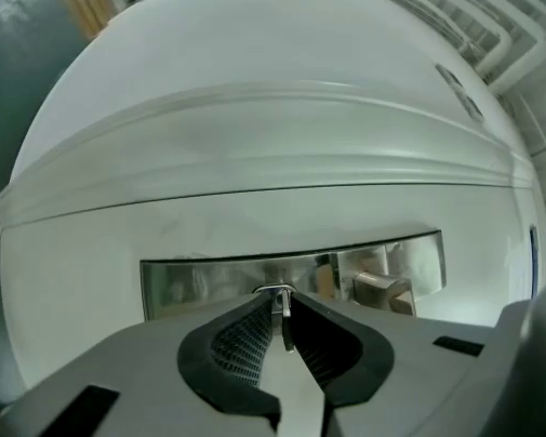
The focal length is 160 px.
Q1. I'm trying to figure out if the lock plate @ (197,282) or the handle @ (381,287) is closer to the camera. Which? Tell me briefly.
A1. Closer: the handle

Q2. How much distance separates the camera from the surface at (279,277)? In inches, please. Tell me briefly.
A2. About 4.9 inches.

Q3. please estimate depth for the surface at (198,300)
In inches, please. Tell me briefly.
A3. About 4.9 inches from the camera.

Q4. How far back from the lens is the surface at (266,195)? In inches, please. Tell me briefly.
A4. 5.6 inches.

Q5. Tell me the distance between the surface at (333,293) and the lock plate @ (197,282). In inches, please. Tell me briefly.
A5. The distance is about 4.4 inches.

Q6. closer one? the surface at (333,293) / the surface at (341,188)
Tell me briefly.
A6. The surface at (333,293), I think.

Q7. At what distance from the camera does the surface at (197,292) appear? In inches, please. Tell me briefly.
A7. Somewhere near 4.9 inches.

